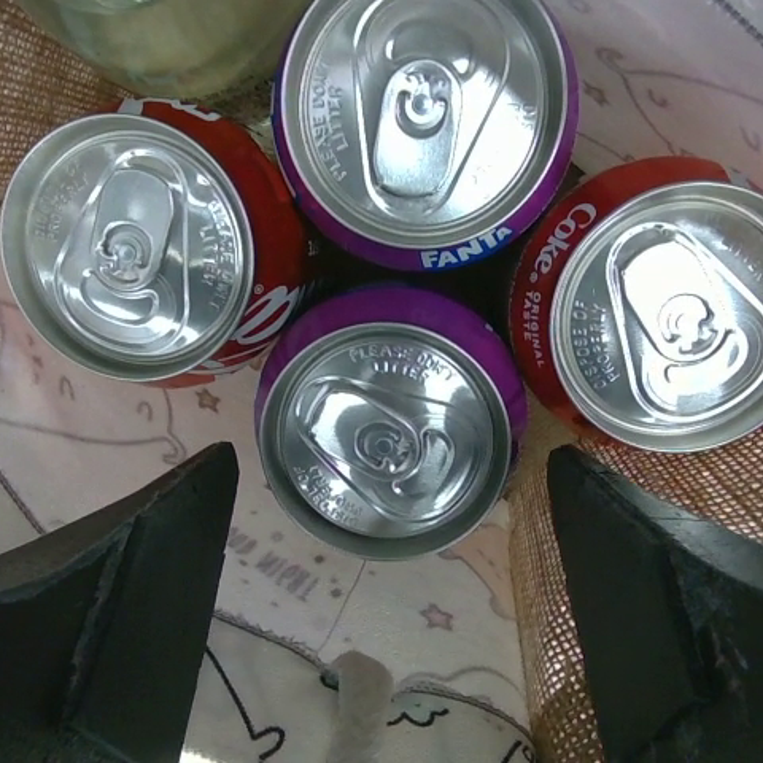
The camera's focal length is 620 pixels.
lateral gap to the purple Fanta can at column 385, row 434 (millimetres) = 2 to the left
